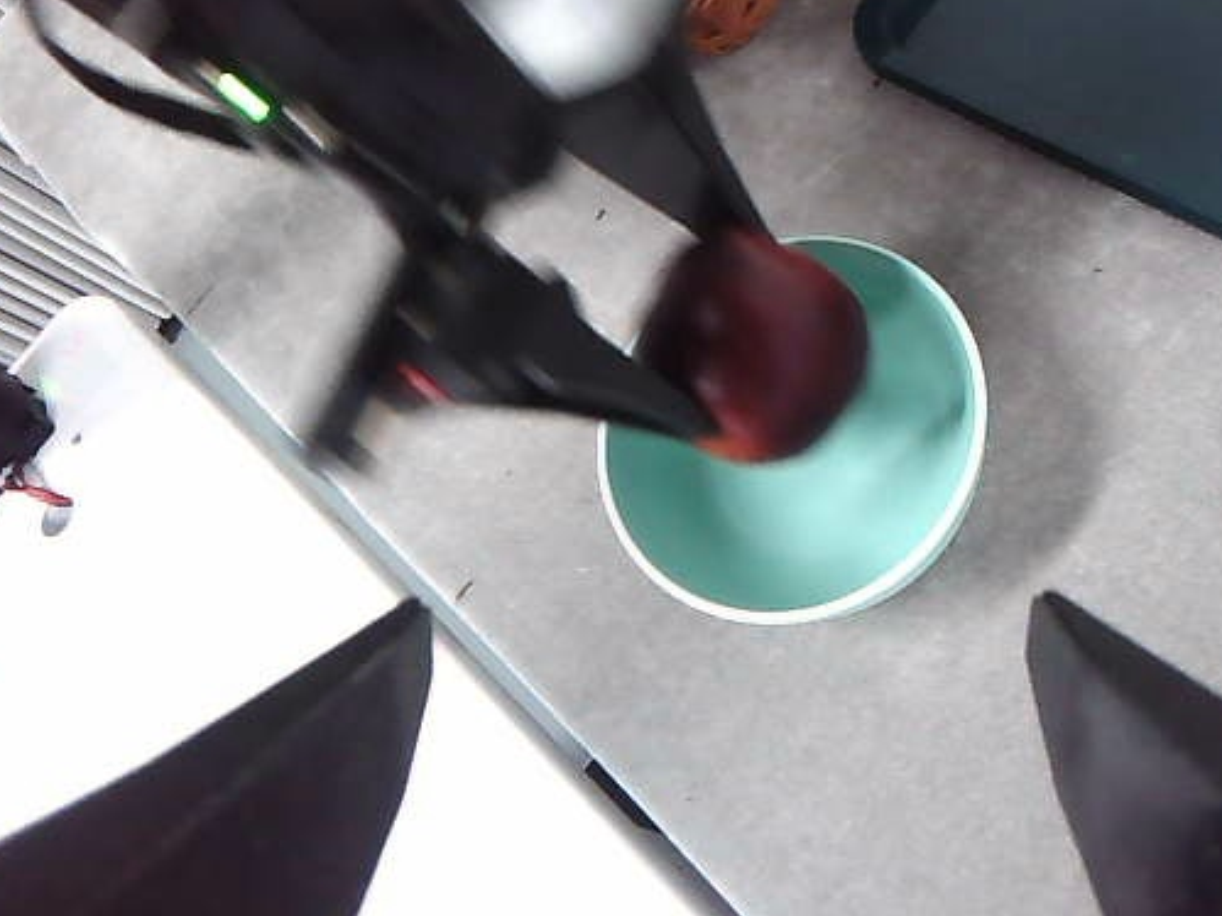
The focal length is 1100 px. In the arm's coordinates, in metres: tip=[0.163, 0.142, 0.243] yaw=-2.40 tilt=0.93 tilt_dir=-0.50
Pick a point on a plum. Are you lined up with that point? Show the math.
Plum: at (770, 344)
Where the gripper would land, going straight down: (1052, 830)
Offset right in the picture ~ -0.034 m
Offset up in the picture ~ 0.095 m
Picture right, in the arm's axes = (cos(yaw), sin(yaw)) = (cos(-2.40), sin(-2.40)) = (-0.737, -0.675)
Picture up, in the arm's axes = (-sin(yaw), cos(yaw)) = (0.675, -0.737)
Move = offset right * picture right + offset up * picture up = -0.034 * (-0.737, -0.675) + 0.095 * (0.675, -0.737) = (0.089, -0.047) m
Target = tip + move = (0.163, 0.142) + (0.089, -0.047) = (0.252, 0.095) m
Distance to move = sqrt(0.089**2 + (-0.047)**2) = 0.101 m
Lined up (within 0.02 m)? 0.101 >= 0.02, so no
